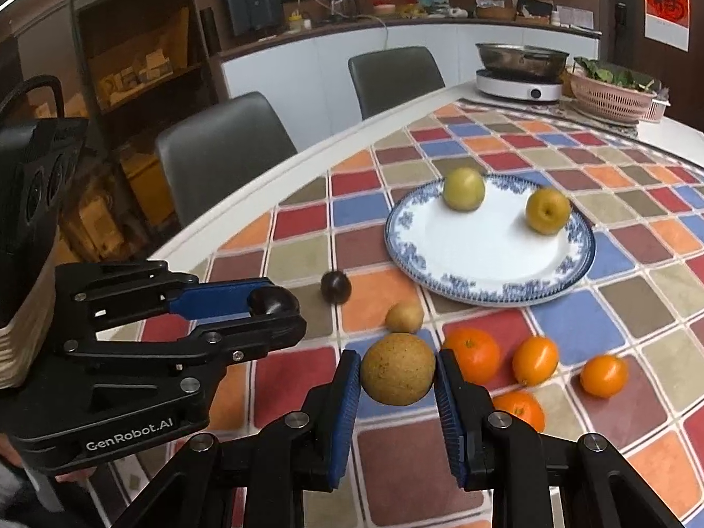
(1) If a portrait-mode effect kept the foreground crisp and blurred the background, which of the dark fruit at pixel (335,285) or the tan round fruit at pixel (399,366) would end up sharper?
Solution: the tan round fruit
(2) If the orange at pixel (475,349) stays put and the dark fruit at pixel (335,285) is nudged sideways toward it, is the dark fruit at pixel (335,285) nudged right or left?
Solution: right
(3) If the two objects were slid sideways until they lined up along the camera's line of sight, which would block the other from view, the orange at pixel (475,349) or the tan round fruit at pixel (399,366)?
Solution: the tan round fruit
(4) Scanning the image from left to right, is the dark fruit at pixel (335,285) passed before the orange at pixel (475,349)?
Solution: yes
